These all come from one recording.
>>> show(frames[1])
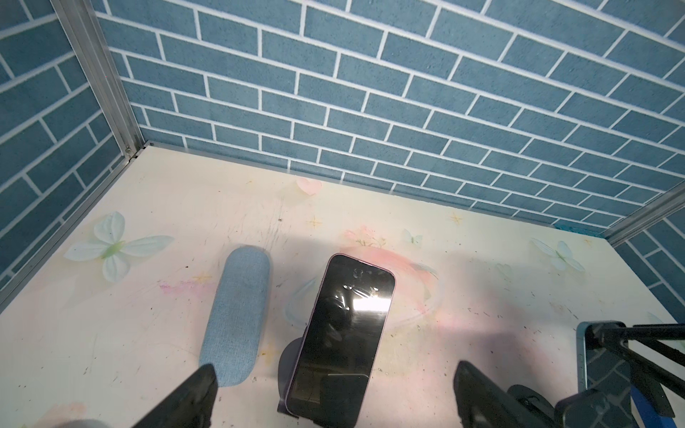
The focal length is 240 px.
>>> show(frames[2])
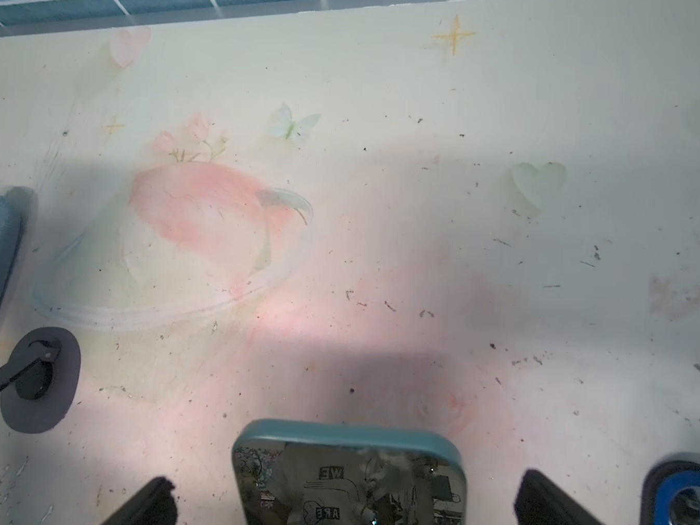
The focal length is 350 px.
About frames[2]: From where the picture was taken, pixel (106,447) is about 256 mm away.
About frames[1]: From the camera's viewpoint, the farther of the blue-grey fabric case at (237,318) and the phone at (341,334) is the blue-grey fabric case.
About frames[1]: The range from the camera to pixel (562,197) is 579 mm.
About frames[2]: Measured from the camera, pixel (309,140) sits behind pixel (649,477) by 115 mm.
